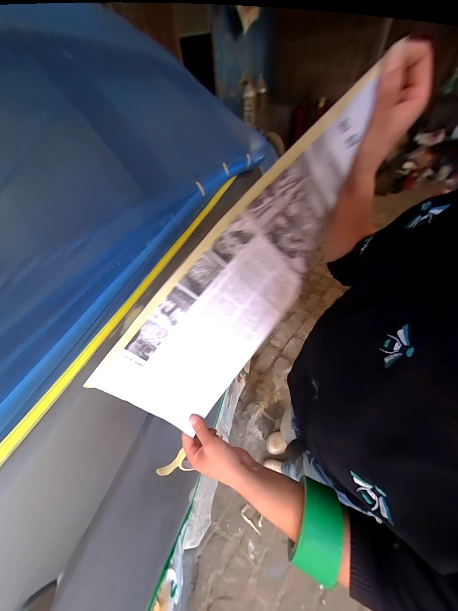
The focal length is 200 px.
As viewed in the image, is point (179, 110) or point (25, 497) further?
point (179, 110)

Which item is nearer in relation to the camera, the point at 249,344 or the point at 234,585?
the point at 249,344

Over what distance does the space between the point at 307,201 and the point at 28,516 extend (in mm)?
601

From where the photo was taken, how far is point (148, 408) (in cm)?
34.6

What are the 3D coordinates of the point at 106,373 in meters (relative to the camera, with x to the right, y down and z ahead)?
(-0.189, 0.104, 0.314)

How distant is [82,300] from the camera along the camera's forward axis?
0.406 m

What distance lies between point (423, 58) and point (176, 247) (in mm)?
536

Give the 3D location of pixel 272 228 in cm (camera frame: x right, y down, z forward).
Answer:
(6.3, -11.1, 29.6)

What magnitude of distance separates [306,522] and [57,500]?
376 millimetres

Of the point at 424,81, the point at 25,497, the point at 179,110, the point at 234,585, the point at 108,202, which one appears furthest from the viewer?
the point at 234,585

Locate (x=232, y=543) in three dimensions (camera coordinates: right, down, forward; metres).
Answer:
(0.015, 1.157, 0.994)

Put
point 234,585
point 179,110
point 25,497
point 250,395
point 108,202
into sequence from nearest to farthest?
point 25,497, point 108,202, point 179,110, point 234,585, point 250,395

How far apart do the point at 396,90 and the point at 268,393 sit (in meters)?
1.474

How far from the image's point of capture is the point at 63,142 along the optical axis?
437mm

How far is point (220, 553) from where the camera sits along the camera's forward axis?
0.972m

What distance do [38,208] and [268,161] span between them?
110.8 cm

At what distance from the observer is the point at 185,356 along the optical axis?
35.4cm

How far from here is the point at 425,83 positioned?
0.221 meters

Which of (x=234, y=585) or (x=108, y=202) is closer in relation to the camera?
(x=108, y=202)

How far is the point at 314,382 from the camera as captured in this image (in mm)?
313

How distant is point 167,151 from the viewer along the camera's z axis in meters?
0.969

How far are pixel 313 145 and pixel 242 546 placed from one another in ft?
5.082

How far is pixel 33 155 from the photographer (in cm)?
45.4
